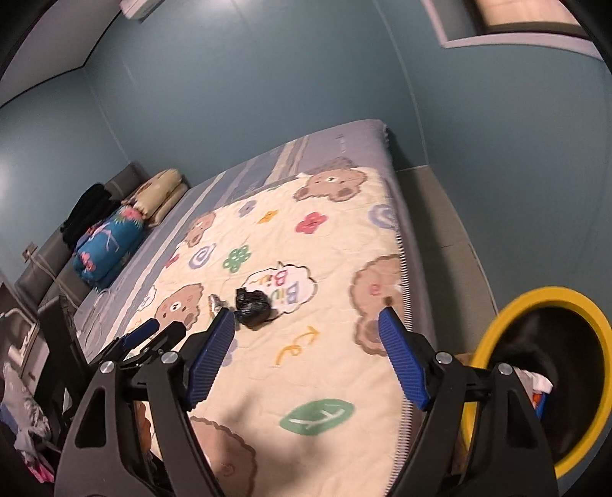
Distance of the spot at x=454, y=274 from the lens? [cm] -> 86 cm.
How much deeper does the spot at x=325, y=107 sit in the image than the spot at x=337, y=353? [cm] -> 112 cm.
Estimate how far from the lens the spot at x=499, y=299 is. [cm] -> 63 cm.
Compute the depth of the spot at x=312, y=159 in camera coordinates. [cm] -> 108 cm.
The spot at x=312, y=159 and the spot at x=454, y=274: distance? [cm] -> 83 cm.
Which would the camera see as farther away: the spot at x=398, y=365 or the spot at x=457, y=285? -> The spot at x=457, y=285.
